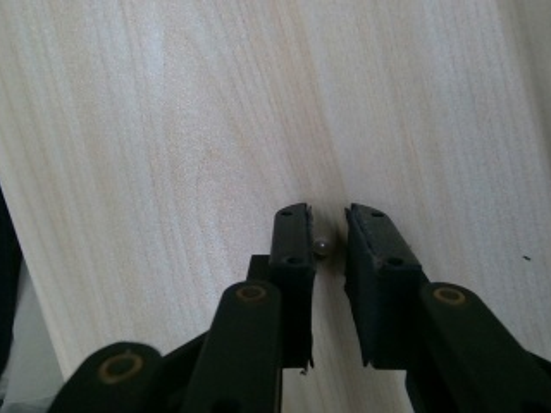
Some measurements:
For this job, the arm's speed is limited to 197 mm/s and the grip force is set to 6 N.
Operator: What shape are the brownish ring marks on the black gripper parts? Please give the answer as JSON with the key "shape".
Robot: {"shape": "circular"}
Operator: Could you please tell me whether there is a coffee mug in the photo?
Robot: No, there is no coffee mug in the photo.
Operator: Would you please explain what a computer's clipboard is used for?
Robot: It temporarily holds copied or cut content so that it can be pasted elsewhere.
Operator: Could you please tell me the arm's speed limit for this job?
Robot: 197 mm/s
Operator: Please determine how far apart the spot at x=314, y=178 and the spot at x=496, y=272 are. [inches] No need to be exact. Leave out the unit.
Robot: 2
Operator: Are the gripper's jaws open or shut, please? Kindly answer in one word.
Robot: Open
